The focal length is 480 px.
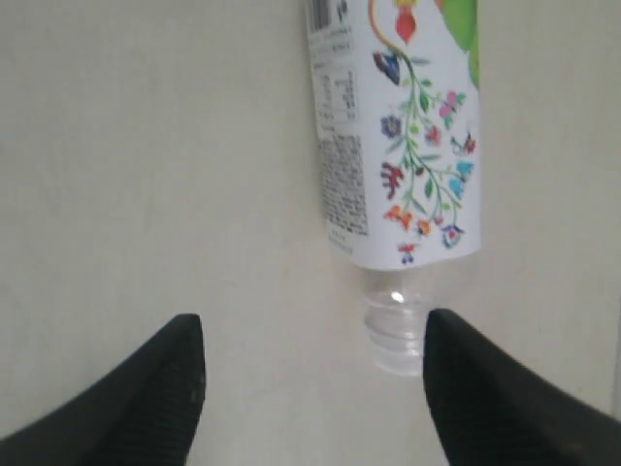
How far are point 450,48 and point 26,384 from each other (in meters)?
0.232

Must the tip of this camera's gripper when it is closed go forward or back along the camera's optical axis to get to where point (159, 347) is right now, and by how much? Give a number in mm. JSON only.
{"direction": "back", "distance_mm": 23}

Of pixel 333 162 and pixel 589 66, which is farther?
pixel 589 66

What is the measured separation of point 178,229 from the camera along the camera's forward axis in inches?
9.08

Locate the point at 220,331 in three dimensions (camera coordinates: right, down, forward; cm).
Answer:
(-4.5, 6.0, 24.6)

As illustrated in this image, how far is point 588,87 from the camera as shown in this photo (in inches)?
11.57

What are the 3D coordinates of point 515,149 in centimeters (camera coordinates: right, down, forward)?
(12.3, -3.9, 28.6)

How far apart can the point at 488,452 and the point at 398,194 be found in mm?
113

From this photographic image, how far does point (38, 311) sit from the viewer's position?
0.710ft

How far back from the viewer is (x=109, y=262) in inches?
8.77

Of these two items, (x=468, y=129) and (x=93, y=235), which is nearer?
(x=468, y=129)

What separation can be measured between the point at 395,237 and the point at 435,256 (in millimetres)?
20

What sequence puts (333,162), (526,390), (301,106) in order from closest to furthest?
1. (526,390)
2. (333,162)
3. (301,106)

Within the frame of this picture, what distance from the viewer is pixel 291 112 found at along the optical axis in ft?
0.784

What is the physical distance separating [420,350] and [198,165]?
135 mm

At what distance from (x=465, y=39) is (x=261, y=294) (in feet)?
0.500

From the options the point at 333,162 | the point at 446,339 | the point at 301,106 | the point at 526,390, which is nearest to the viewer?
the point at 526,390

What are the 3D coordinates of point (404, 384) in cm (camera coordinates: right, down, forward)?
(5.7, 10.2, 28.8)

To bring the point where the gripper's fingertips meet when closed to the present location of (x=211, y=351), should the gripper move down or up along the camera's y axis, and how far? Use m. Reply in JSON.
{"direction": "down", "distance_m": 0.036}

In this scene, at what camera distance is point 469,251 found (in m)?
0.201

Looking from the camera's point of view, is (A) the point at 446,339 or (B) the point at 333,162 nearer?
(A) the point at 446,339

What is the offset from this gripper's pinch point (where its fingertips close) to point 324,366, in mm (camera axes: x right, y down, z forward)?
(7, 51, 148)

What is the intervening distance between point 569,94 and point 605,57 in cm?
3.4

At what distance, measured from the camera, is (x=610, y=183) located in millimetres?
321

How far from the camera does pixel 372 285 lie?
0.891ft

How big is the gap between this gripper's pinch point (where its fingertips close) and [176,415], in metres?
0.037

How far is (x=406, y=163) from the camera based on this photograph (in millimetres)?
183
